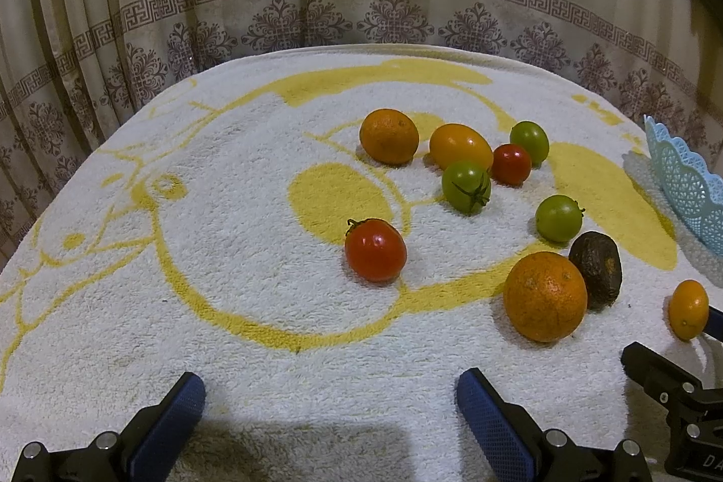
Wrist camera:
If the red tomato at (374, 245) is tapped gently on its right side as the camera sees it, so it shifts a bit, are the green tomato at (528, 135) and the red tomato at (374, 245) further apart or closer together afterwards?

further apart

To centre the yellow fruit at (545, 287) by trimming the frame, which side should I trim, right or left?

left

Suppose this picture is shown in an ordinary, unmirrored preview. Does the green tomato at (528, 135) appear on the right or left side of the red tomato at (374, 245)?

right

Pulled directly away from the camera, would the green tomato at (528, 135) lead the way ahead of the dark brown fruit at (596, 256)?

yes

